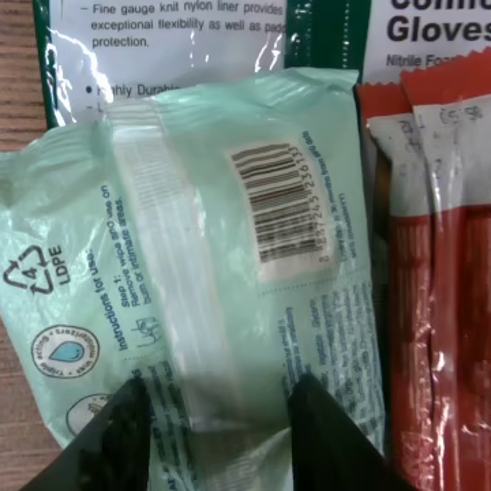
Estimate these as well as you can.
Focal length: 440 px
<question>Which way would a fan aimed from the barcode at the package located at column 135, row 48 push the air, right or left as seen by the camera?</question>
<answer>left</answer>
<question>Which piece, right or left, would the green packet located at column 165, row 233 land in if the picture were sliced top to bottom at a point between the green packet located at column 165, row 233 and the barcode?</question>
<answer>left</answer>
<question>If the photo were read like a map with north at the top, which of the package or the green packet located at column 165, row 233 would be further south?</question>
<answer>the green packet</answer>
